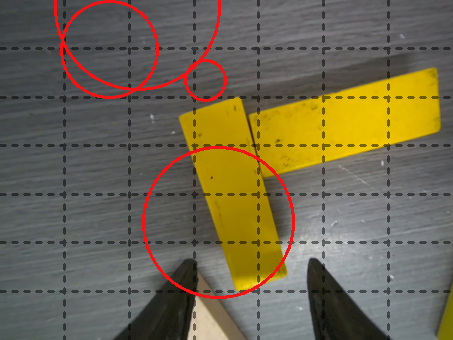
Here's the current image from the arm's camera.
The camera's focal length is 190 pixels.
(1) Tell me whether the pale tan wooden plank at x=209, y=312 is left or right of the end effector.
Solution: left
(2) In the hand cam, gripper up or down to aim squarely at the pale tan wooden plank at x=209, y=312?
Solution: down
